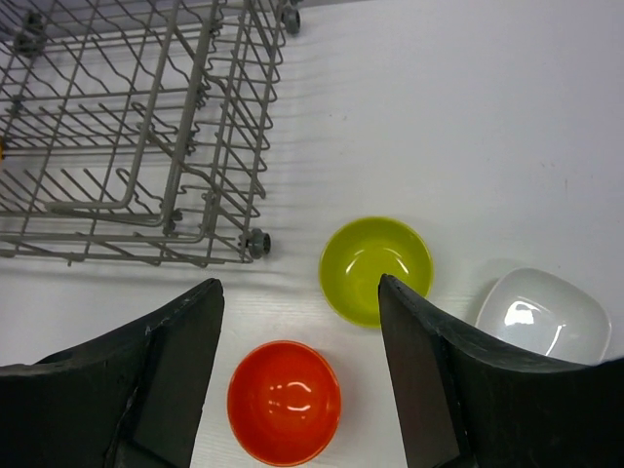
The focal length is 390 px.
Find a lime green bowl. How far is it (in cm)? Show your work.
Pixel: (371, 248)
Edge pixels: (327, 299), (420, 237)
Size in the image = sqrt((420 - 327)^2 + (299 - 237)^2) = 112 px
Actual size: about 11.3 cm
Distance from the camera = focal length * actual size / size in the image = 390 * 11.3 / 112 = 39.3 cm
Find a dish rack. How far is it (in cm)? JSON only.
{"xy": [133, 175], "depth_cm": 23.6}
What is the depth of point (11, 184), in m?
0.547
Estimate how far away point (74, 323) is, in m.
0.493
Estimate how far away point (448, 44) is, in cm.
49.5
